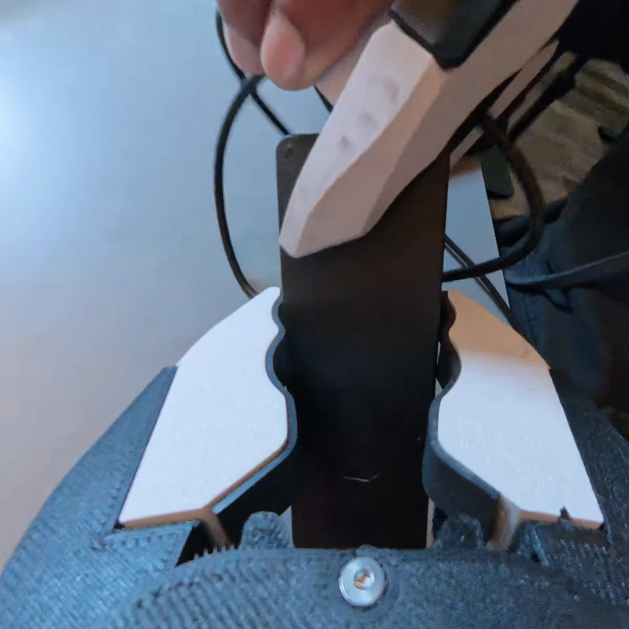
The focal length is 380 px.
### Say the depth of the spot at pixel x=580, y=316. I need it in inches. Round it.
I'd estimate 9 in.

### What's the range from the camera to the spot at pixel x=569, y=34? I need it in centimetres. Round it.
10 cm or so.

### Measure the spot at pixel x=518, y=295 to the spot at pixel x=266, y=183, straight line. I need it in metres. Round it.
They're about 0.20 m apart.

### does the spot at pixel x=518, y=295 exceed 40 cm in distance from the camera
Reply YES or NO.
NO

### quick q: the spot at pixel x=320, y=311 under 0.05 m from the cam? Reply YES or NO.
NO

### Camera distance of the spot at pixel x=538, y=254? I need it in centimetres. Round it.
28 cm, roughly.

